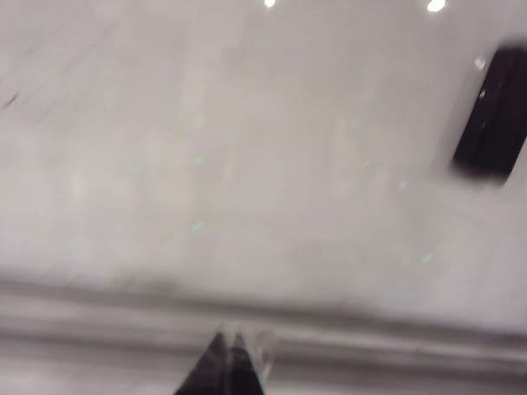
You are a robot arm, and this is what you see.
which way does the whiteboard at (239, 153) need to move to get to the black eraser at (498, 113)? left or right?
Right

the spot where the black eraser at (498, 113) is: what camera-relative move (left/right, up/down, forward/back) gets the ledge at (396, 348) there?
Right: 8.6 centimeters, up: 24.9 centimeters, back: 4.3 centimeters

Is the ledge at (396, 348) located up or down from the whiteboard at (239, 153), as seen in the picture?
Down

